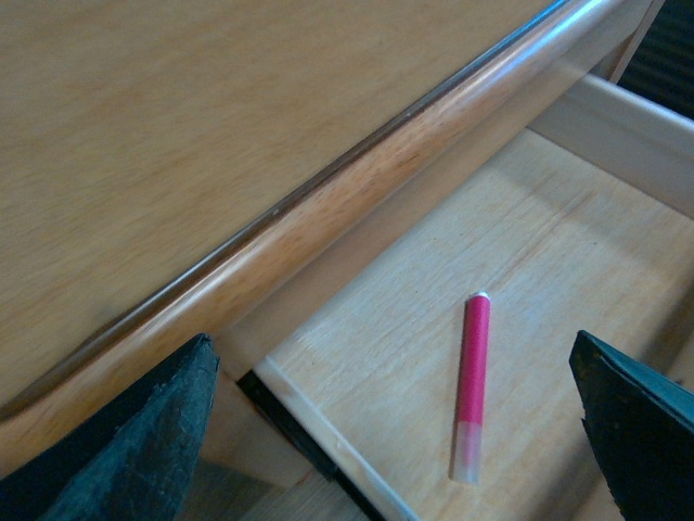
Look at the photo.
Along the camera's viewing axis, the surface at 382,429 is 11 inches out.
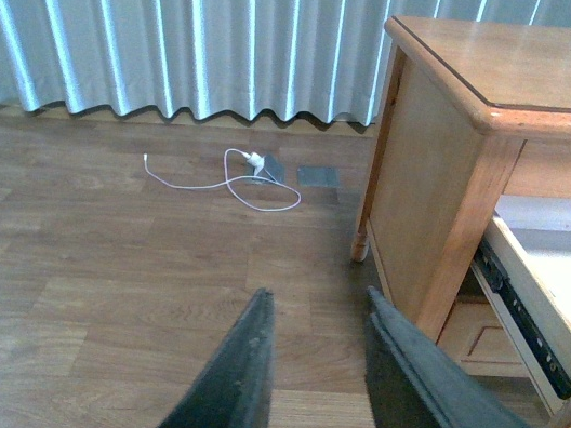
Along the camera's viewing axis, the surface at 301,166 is 53 inches out.
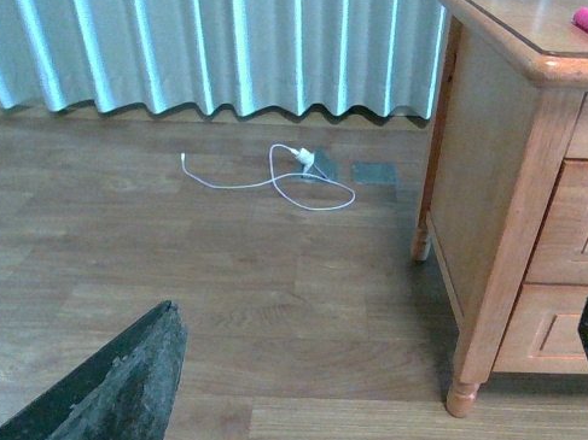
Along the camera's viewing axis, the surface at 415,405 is 27 inches out.
